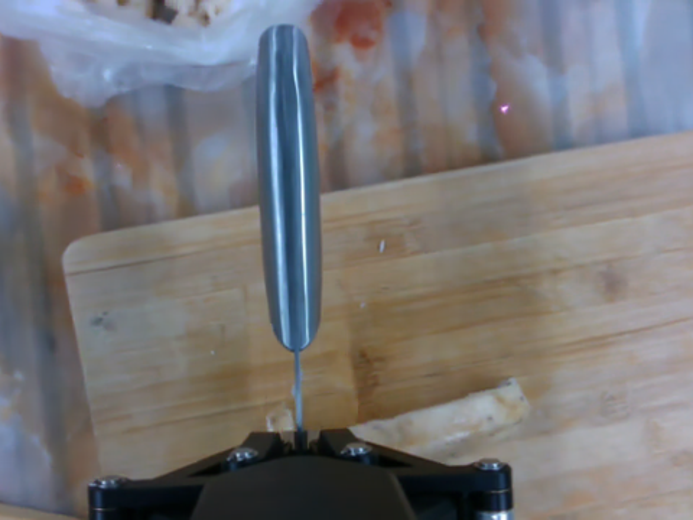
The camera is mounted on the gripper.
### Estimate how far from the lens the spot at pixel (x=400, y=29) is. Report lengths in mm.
348mm

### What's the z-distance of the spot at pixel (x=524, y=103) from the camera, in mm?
353mm

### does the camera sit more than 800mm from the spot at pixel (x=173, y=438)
no

